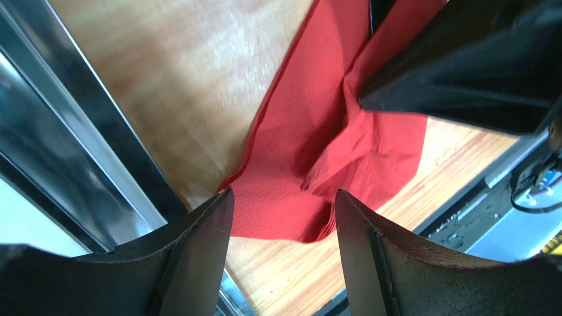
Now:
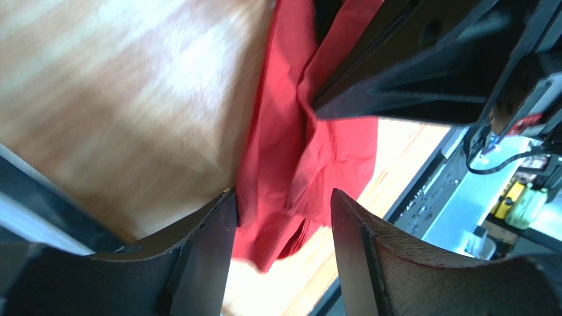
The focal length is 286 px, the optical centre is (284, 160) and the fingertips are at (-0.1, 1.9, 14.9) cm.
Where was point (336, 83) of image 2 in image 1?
[390, 71]
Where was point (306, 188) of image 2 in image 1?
[330, 175]
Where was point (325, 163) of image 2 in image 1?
[362, 154]
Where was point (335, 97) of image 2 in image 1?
[386, 85]
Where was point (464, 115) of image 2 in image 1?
[521, 124]
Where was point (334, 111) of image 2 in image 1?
[382, 102]
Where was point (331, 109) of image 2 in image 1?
[379, 98]
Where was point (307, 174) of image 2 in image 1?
[334, 161]
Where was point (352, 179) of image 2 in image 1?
[391, 175]
